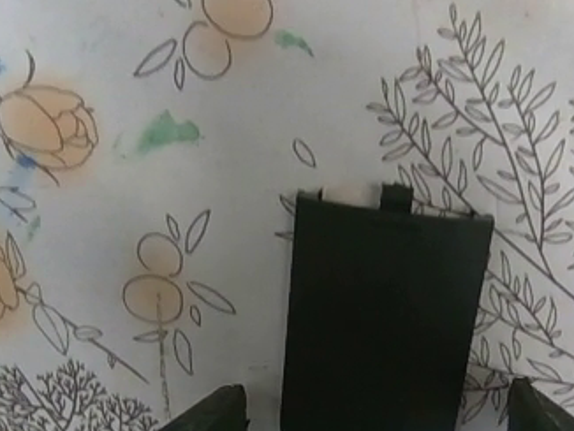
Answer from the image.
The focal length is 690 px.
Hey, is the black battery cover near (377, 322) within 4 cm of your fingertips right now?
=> Yes
